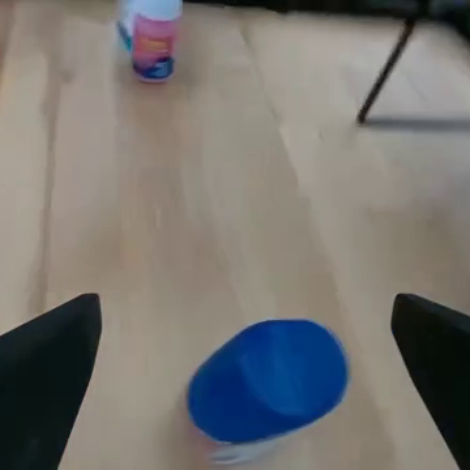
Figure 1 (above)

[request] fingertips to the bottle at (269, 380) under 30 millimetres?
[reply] Nope.
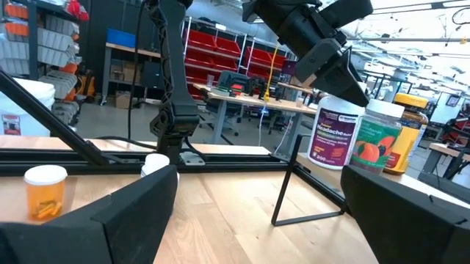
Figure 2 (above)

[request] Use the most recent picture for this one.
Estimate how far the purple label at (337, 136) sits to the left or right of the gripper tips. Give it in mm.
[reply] Right 136 millimetres.
